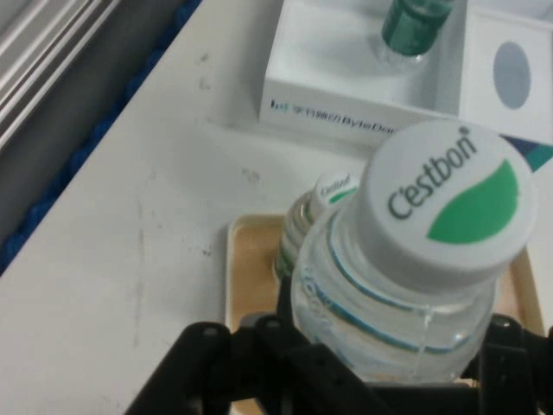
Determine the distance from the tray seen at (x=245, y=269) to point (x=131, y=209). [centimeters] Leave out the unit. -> 12.9
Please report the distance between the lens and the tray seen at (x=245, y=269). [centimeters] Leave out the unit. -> 50.4
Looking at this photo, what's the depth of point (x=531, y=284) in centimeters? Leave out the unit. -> 52.3
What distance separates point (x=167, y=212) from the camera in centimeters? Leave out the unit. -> 52.2
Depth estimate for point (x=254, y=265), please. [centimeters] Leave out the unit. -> 50.6
